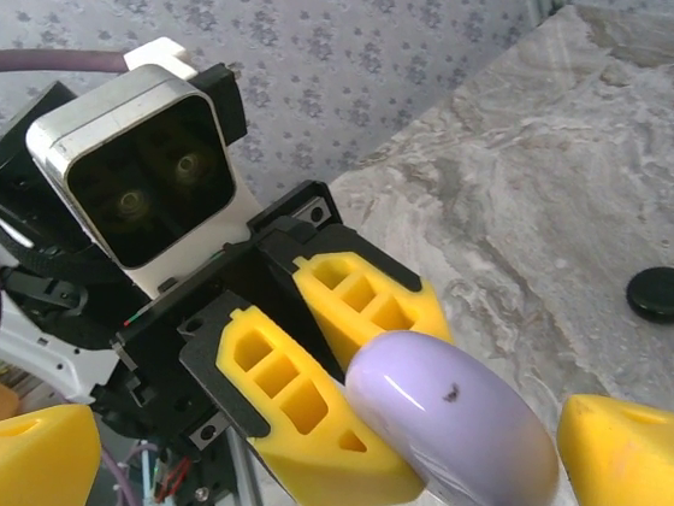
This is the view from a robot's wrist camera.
does the camera sit more than 100 centimetres from the surface at column 358, row 62
Reply YES or NO. NO
Is the black disc at pixel column 663, row 294 nearer the camera than the surface at column 177, row 115 is? Reply YES or NO. NO
Estimate the distance between the camera and the table at pixel column 562, row 135. ~55.4 centimetres
Compute the depth of the surface at column 120, row 140 in camera coordinates. ~10.9 centimetres
Less than 31 centimetres between the lens and the surface at column 447, row 136? Reply YES or NO. NO
Tell me by how much the surface at column 474, row 5 is farther from the camera than the surface at column 545, row 177. ~20.6 centimetres
